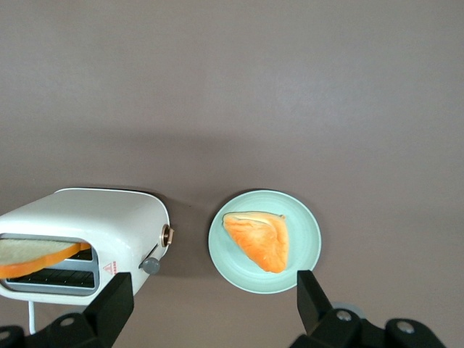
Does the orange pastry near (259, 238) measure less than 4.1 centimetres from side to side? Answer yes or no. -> No
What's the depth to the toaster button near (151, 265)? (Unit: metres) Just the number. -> 0.385
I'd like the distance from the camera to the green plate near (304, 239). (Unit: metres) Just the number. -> 0.506
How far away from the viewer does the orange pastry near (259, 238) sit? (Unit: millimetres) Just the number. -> 471
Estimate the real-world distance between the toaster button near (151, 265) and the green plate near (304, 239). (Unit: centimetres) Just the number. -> 27.0
